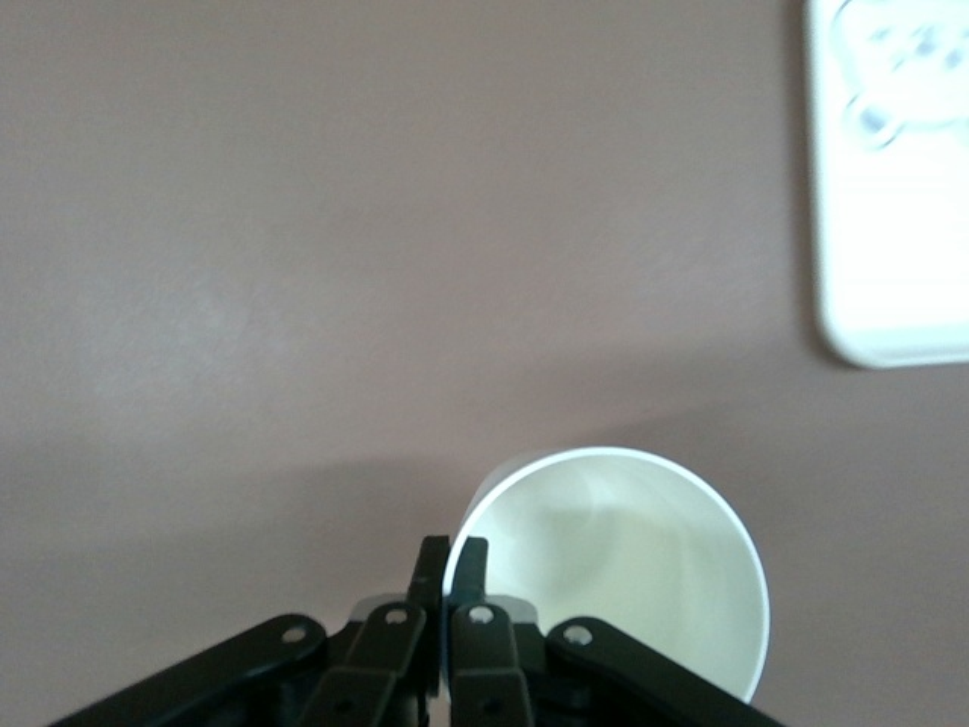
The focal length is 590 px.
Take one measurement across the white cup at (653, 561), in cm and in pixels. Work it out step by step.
Actual size ≈ 7.9 cm
Edges: (473, 500), (768, 601)
Size in the image = √((768 - 473)² + (601 - 500)²) = 312 px
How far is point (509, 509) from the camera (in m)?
0.209
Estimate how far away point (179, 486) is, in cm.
29.8
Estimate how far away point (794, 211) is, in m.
0.314
